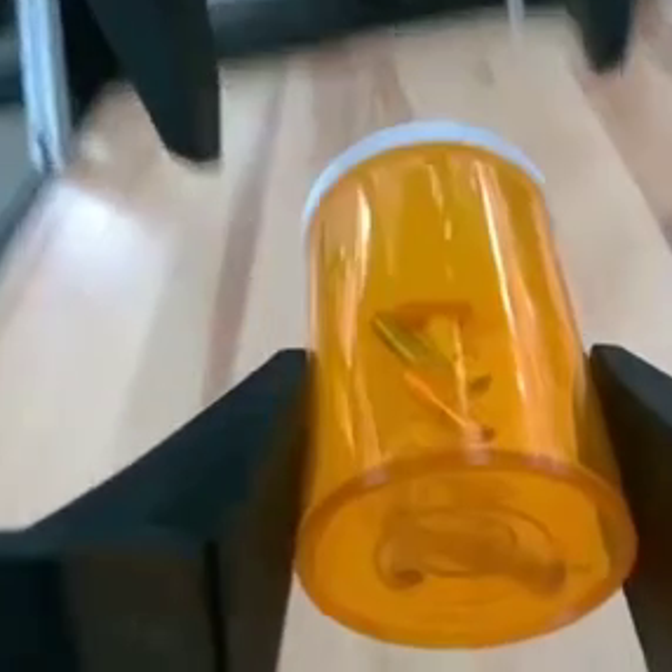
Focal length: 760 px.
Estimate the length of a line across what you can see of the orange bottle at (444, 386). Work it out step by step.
Actual span ≈ 3.4 cm
Edge pixels: (311, 422), (581, 350)
Span in the image = sqrt((581 - 311)^2 + (422 - 350)^2) = 279 px
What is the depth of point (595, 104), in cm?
41.1
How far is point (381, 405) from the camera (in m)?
0.083
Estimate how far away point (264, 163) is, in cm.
43.2
